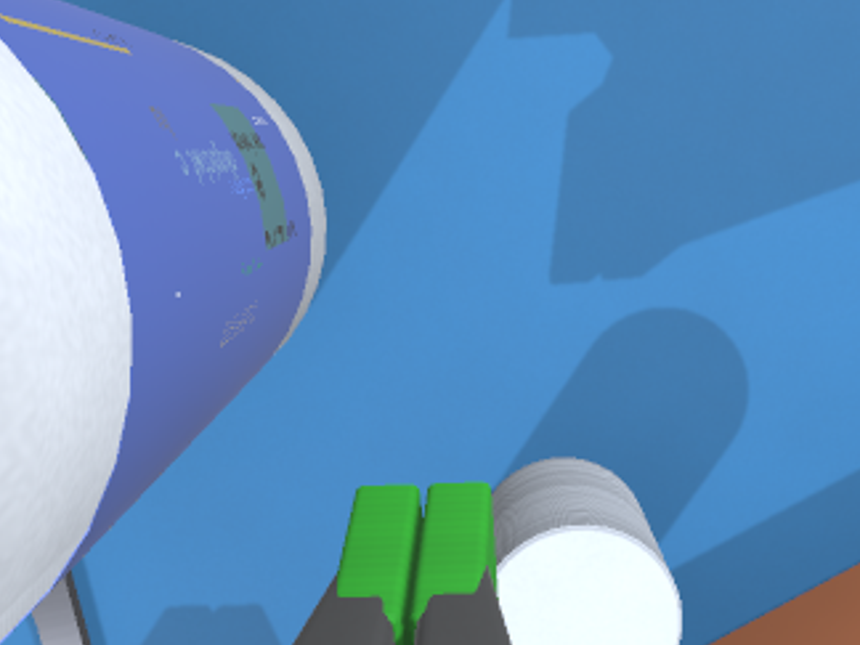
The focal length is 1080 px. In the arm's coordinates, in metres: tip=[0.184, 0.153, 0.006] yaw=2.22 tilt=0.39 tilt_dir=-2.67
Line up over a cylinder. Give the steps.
Cylinder: pixel (582, 590)
Going straight down, the gripper lands at: (443, 438)
Error right in the picture ≈ 0.017 m
Error up in the picture ≈ -0.012 m
Picture right, in the arm's axes = (cos(yaw), sin(yaw)) = (cos(2.22), sin(2.22)) = (-0.605, 0.797)
Picture up, in the arm's axes = (-sin(yaw), cos(yaw)) = (-0.797, -0.605)
Move = error right × picture right + error up × picture up = 0.017 × (-0.605, 0.797) + (-0.012) × (-0.797, -0.605) = (-0.001, 0.021) m
Goal = tip + move = (0.184, 0.153) + (-0.001, 0.021) = (0.183, 0.174) m
Distance to move = √((-0.001)² + 0.021²) = 0.021 m
Lined up already (within 0.02 m)? 0.021 ≥ 0.02, so no
